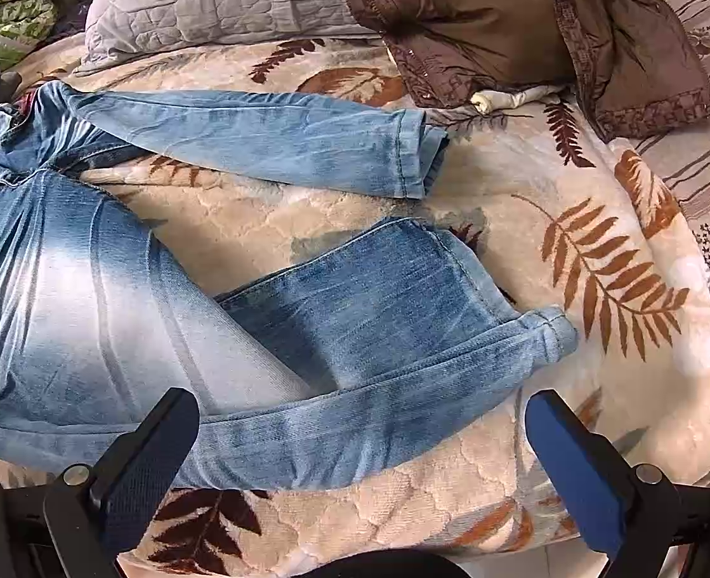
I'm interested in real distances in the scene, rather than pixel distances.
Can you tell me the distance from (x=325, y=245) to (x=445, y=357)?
125mm

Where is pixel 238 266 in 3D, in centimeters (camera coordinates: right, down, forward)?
(-7.6, -1.4, 24.7)

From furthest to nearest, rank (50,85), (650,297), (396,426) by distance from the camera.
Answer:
(50,85), (650,297), (396,426)

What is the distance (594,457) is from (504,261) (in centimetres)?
21.2

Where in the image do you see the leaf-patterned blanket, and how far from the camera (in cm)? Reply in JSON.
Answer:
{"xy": [575, 248], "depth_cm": 28.4}

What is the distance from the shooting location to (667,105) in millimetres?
299

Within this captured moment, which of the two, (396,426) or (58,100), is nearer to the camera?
(396,426)

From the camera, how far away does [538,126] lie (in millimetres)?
397

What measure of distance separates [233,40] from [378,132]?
1.271ft

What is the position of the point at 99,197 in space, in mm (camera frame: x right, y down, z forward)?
(-183, -63, 231)

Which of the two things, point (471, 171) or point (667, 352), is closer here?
point (667, 352)

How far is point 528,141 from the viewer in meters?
0.37

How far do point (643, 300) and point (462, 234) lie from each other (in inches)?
6.31

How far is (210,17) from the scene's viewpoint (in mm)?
408

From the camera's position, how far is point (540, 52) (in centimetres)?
35.9

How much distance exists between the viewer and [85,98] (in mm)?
308

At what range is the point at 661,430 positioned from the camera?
200mm

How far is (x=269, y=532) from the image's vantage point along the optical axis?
16.9cm
